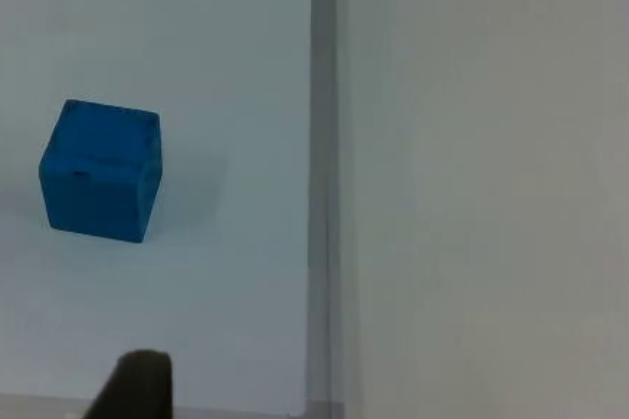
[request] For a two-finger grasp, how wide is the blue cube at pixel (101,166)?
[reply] ~2.5 inches
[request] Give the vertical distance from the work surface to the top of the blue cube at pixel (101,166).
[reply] ~2.2 inches
